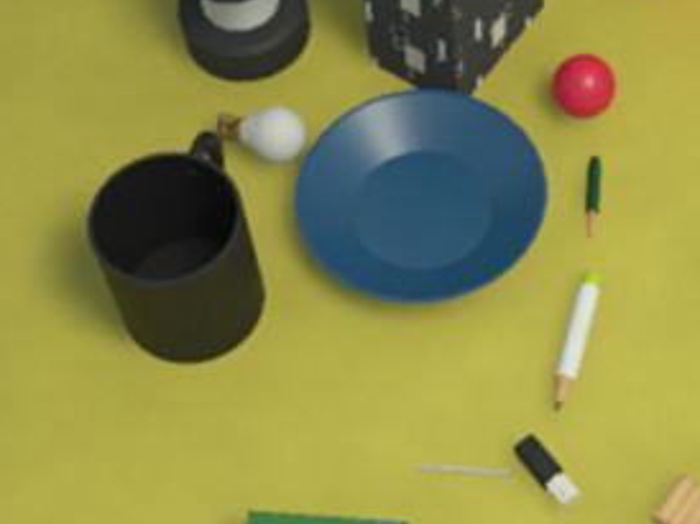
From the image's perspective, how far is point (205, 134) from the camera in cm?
99.6

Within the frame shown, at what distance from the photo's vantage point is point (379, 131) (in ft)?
3.497

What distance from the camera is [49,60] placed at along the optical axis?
113.3cm

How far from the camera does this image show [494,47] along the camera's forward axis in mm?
1081

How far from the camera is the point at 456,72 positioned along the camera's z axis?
1.050m

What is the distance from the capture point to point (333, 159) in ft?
3.462

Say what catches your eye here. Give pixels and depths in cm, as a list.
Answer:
- plate (420, 195): 105.0 cm
- mug (175, 238): 104.6 cm
